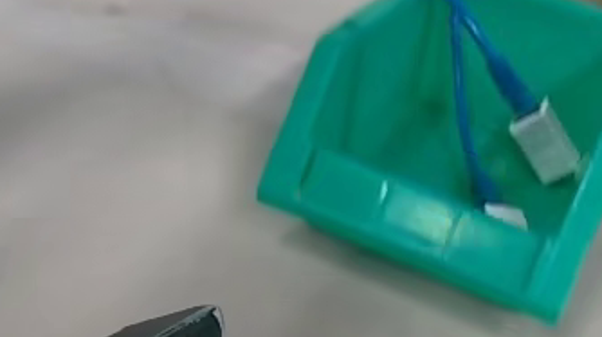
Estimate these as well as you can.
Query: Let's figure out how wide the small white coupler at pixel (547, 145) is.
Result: About 21 mm across.
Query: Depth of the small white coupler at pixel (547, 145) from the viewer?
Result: Depth: 323 mm.
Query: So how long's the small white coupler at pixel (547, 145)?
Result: 34 mm or so.
